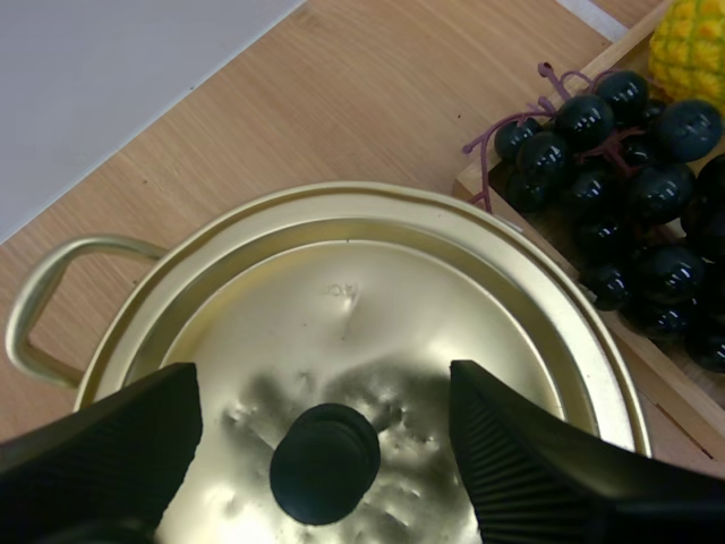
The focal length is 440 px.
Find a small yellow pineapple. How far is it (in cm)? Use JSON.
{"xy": [688, 40], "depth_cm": 17.6}
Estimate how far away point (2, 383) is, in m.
0.220
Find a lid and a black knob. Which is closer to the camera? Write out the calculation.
Lid: at (341, 294), depth ≈ 14.4 cm
Black knob: at (325, 461), depth ≈ 10.2 cm
Compare the depths: 10.2 < 14.4
Answer: black knob
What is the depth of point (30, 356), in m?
0.133
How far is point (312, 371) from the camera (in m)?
0.136
